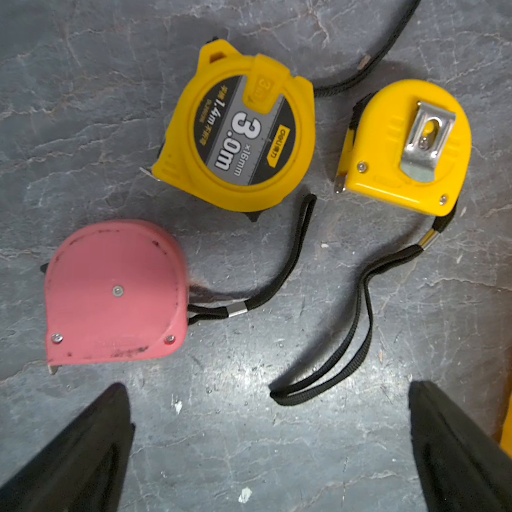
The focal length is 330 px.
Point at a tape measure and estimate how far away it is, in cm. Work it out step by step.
Location: (237, 152)
Endpoints: (213, 203), (275, 60)
Size in pixels = √((275 − 213)² + (203 − 60)²) = 156 px
Real size ≈ 5.9 cm
Distance from the camera = focal length × real size ÷ size in pixels = 330 × 5.9 ÷ 156 = 12.5 cm
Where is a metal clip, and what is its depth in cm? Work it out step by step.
Location: (423, 148)
Endpoints: (407, 137), (442, 149)
Size in pixels = √((442 − 407)² + (149 − 137)²) = 37 px
Real size ≈ 1.7 cm
Distance from the camera = focal length × real size ÷ size in pixels = 330 × 1.7 ÷ 37 = 15.2 cm
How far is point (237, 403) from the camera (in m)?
0.17
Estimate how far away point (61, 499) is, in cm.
6.8
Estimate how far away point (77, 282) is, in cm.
13.7
